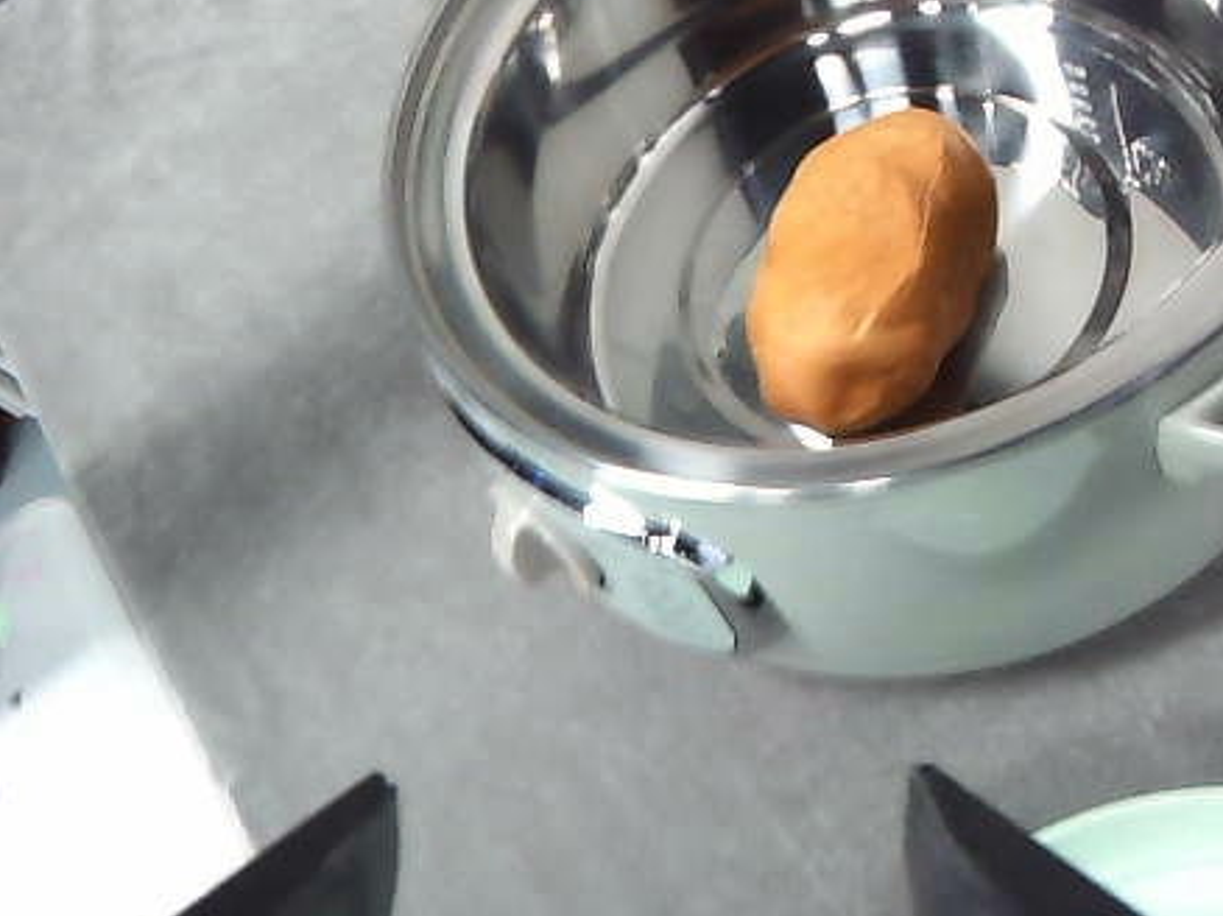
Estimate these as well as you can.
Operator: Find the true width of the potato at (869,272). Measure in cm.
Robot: 6.2 cm
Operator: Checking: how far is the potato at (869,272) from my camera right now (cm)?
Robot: 31.5 cm
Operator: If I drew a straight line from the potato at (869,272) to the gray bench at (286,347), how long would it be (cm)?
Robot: 28.2 cm
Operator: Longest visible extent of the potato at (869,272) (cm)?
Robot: 9.0 cm
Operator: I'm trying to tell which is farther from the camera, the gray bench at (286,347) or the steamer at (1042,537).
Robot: The gray bench
